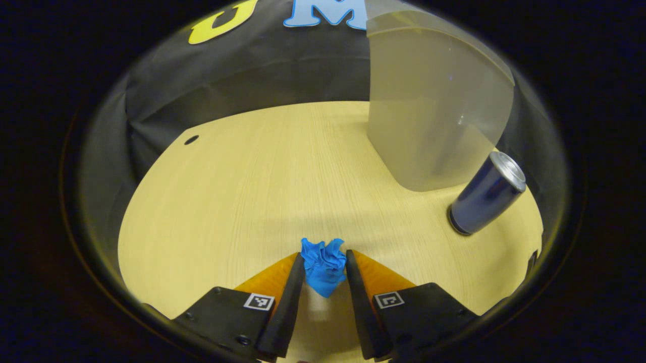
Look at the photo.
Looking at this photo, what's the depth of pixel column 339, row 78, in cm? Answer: About 43.6 centimetres.
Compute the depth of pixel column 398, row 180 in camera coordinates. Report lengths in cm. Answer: About 21.4 centimetres.
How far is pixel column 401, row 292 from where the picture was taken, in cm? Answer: About 6.1 centimetres.
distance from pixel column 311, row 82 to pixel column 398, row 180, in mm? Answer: About 478 millimetres.
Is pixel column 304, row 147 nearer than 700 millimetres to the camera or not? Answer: Yes.
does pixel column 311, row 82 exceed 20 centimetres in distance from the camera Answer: Yes.
